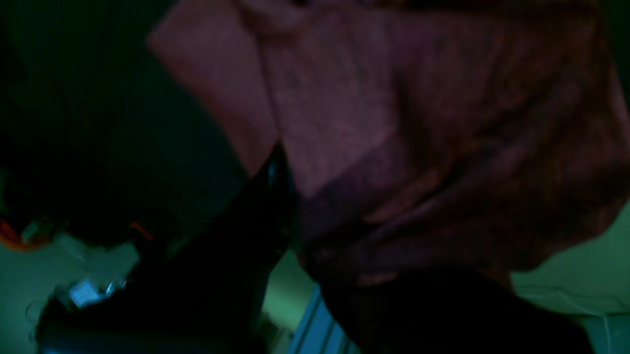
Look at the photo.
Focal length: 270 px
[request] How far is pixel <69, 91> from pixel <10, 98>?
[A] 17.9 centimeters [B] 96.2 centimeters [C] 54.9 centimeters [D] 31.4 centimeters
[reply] A
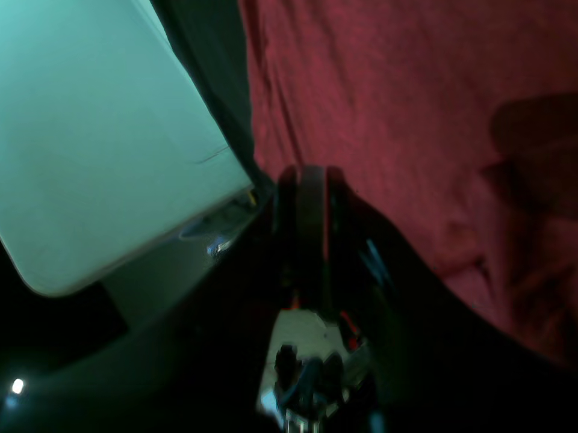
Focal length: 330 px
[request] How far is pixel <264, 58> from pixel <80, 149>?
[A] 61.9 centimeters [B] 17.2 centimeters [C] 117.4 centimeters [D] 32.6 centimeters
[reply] A
